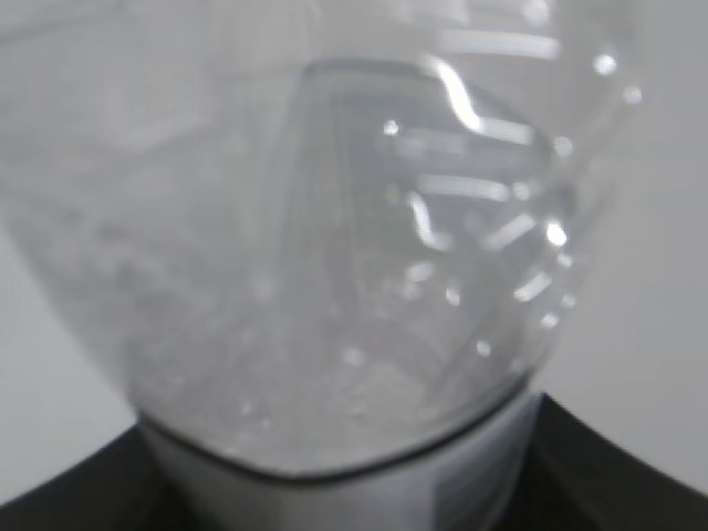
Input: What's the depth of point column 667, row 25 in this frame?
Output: Approx. 383 millimetres.
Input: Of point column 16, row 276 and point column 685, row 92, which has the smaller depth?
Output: Point column 16, row 276.
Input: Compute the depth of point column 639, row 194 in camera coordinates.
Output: Approx. 307 millimetres.
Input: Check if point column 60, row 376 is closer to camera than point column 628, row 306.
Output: No.
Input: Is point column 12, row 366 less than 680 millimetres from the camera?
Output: Yes.
